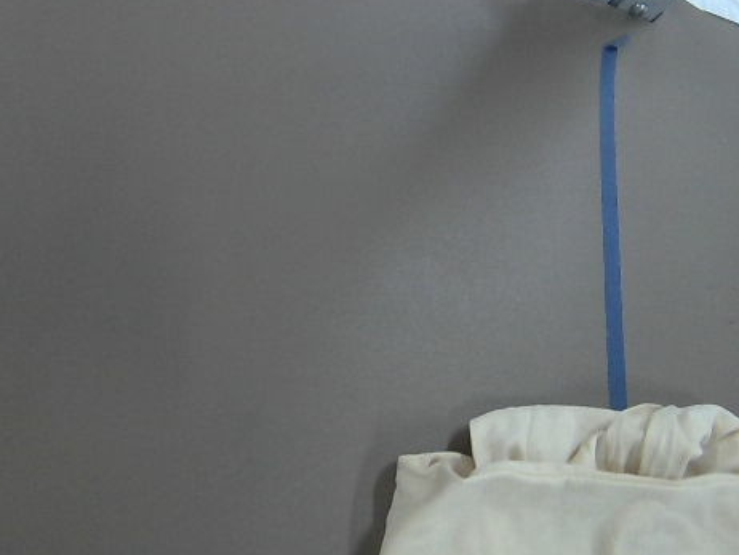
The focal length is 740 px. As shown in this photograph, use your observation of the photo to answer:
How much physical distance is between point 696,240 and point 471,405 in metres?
0.17

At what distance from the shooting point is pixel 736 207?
0.44 metres

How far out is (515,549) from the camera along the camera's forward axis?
0.29 metres

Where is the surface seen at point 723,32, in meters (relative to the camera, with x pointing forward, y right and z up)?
(0.488, 0.228, 0.158)

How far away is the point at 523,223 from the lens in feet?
1.25

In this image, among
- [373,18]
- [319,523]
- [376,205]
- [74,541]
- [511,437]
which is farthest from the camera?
[373,18]

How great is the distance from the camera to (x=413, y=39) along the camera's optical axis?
39.5 cm

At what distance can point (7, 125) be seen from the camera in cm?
30.2

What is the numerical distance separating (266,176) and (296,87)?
5.3 cm

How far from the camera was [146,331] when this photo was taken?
294 millimetres

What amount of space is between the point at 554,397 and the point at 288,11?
0.752ft

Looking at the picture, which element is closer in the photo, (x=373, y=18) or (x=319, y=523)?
(x=319, y=523)

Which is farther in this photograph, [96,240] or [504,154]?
[504,154]

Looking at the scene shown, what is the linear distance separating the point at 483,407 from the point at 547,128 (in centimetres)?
16.1

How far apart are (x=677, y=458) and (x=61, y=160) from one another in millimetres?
291

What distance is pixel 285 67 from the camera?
0.36 m

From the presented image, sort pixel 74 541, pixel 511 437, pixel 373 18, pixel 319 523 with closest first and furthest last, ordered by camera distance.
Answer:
1. pixel 74 541
2. pixel 319 523
3. pixel 511 437
4. pixel 373 18

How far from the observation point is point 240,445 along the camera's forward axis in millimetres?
292

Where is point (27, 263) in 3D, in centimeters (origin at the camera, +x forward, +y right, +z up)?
(28.6, -13.4, 0.6)

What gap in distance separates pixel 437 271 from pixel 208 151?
0.391 ft

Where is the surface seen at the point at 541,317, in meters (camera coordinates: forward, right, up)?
(0.365, 0.083, -0.019)

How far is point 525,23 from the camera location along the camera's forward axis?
42.8 centimetres

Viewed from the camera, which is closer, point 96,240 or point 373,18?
point 96,240
